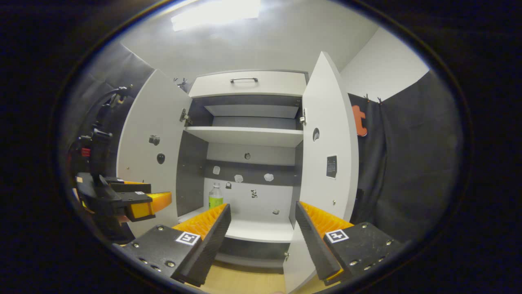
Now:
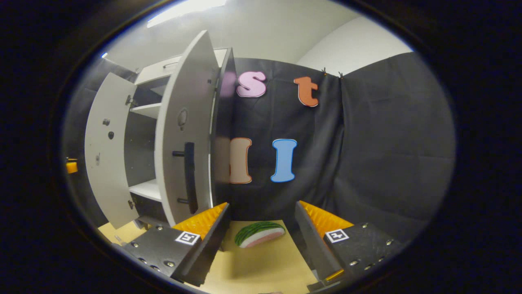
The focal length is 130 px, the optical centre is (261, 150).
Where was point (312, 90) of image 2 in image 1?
[361, 119]
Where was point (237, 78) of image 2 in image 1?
hidden
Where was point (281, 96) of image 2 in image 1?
hidden
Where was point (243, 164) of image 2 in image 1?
hidden
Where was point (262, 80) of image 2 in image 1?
hidden
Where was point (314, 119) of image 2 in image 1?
[364, 147]
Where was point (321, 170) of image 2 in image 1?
[369, 194]
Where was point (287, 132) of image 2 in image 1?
hidden
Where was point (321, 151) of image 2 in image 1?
[371, 177]
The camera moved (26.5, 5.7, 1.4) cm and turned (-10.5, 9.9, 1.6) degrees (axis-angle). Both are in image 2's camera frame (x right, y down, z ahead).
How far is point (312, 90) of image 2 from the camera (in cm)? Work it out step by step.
In image 1: (361, 119)
Lens distortion: too large to triangulate
Depth ≈ 84.3 cm
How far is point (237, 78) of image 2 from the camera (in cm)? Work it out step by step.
In image 1: hidden, so can't triangulate
Depth ≈ 75.7 cm
